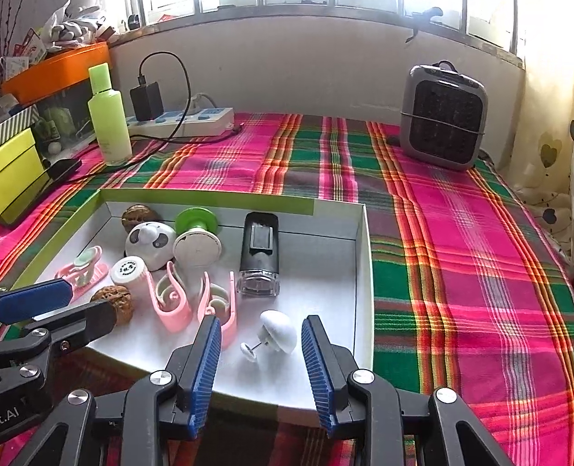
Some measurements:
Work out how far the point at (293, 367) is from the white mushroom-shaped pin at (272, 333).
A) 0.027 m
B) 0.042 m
A

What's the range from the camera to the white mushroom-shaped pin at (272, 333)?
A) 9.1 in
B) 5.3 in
B

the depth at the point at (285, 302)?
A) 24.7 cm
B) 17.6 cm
B

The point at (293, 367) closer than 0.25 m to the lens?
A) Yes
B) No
A

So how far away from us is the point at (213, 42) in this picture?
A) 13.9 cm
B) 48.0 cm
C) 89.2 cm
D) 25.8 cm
B

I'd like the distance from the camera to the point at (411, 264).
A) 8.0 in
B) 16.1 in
A

